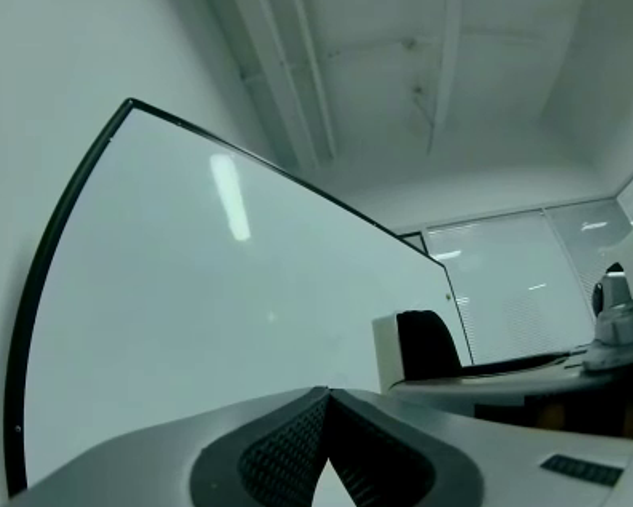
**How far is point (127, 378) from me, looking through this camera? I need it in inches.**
Looks like 7.1 inches.

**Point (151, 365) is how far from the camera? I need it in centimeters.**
Point (151, 365) sits about 20.1 centimeters away.

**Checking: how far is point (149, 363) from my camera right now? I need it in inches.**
Its depth is about 7.9 inches.

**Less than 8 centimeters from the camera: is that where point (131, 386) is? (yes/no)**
no

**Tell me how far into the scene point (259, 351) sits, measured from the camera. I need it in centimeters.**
Point (259, 351) sits about 29.0 centimeters away.

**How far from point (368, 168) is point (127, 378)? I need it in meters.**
Estimated: 2.527 meters.

